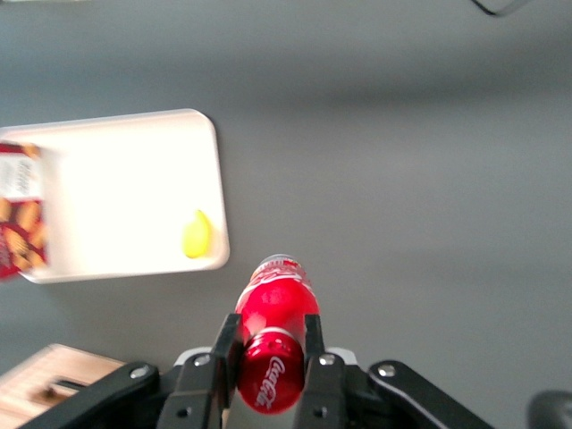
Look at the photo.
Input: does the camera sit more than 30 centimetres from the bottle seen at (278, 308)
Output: no
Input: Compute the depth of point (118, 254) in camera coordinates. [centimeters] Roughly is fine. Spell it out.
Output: sixty-one centimetres
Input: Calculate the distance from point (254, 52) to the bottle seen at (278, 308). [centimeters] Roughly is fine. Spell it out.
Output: fifty-one centimetres
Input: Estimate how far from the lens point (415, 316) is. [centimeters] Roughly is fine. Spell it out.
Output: sixty-one centimetres
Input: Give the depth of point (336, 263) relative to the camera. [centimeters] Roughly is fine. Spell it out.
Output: sixty centimetres
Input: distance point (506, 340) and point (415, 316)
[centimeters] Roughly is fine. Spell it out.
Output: seventeen centimetres
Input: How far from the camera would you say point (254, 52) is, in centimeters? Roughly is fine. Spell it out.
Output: fifty-six centimetres
